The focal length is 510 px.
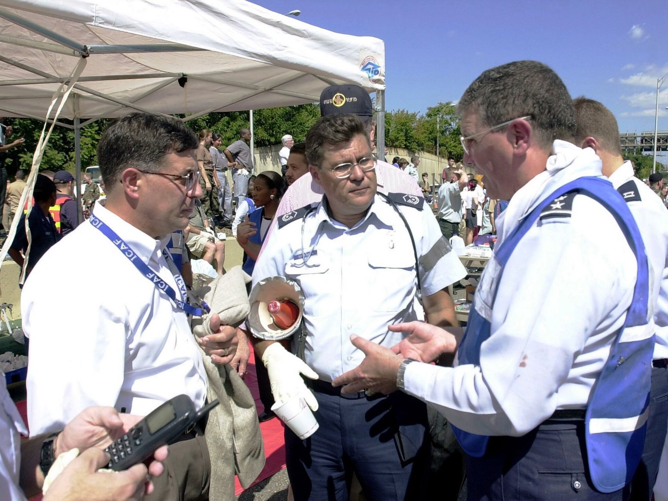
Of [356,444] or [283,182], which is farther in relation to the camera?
[283,182]

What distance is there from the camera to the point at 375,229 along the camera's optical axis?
213 cm

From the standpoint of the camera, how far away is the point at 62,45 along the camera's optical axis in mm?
3116

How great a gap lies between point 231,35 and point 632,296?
2.65m

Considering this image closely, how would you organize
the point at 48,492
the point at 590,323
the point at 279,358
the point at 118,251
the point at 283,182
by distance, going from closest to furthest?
the point at 48,492, the point at 590,323, the point at 118,251, the point at 279,358, the point at 283,182

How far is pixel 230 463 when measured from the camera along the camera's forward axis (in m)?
2.05

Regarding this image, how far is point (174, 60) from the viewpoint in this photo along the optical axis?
4691 millimetres

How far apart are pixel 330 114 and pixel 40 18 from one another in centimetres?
229

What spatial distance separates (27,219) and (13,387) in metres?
3.02

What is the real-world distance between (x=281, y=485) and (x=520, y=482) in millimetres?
2373

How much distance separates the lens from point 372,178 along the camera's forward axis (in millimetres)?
2142

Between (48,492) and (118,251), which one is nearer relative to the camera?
(48,492)

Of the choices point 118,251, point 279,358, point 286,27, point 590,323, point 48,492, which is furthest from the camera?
point 286,27

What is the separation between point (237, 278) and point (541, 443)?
140cm

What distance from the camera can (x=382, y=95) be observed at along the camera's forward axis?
404 centimetres

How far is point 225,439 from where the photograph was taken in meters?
2.06

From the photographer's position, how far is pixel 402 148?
136 ft

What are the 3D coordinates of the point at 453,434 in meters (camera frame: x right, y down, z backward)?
(0.52, 0.81, -2.22)

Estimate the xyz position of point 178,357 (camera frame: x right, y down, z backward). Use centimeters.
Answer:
(-53, 36, -172)

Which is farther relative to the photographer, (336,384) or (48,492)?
(336,384)

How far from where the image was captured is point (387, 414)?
1993 millimetres

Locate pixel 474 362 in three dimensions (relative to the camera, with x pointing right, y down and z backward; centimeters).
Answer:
(40, 32, -143)

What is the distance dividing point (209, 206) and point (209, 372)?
29.6ft
